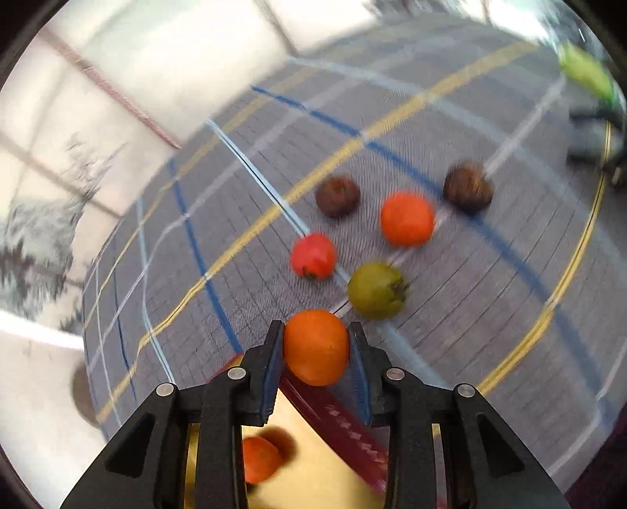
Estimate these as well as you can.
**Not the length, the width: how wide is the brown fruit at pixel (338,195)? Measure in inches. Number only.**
1.3

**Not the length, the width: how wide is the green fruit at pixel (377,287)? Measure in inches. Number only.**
1.3

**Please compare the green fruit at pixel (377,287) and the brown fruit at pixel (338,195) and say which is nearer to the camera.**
green fruit

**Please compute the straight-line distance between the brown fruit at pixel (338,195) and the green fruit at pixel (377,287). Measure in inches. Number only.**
3.2

